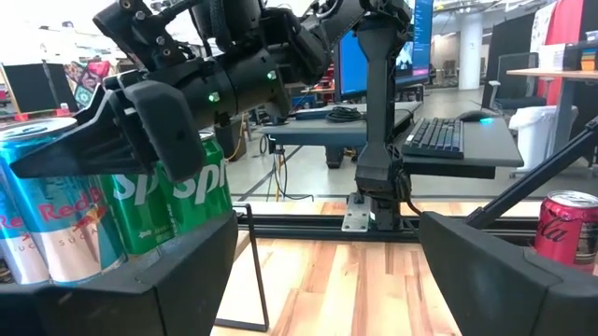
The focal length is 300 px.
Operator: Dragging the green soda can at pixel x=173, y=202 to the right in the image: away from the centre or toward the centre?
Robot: toward the centre
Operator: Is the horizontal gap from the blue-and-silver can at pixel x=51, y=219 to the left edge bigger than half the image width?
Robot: no
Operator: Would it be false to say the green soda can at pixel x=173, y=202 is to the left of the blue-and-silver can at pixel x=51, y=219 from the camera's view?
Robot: yes
